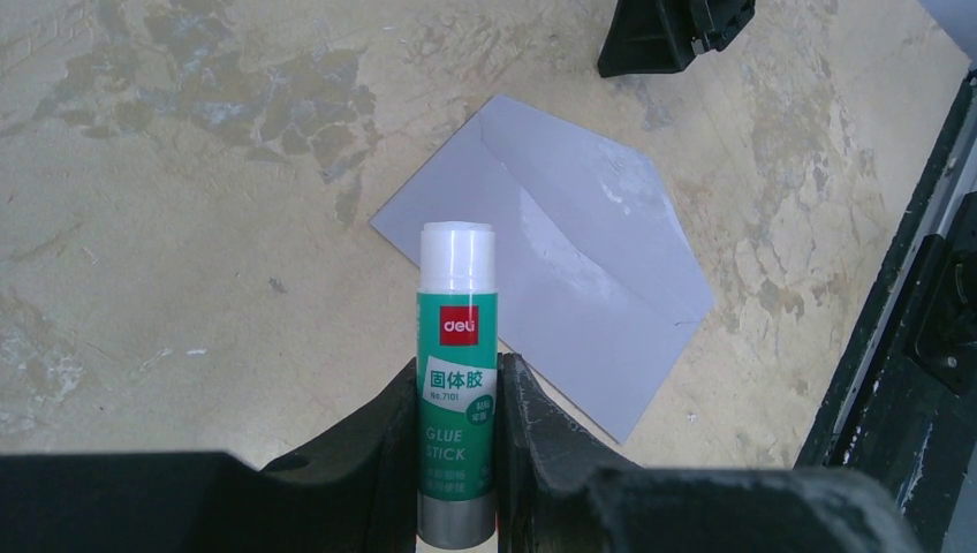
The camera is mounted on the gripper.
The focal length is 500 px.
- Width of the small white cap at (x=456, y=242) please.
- 0.7 inches
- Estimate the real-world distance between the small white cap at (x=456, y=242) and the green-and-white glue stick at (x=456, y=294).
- 0.5 inches
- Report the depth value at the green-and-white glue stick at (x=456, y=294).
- 4.3 inches
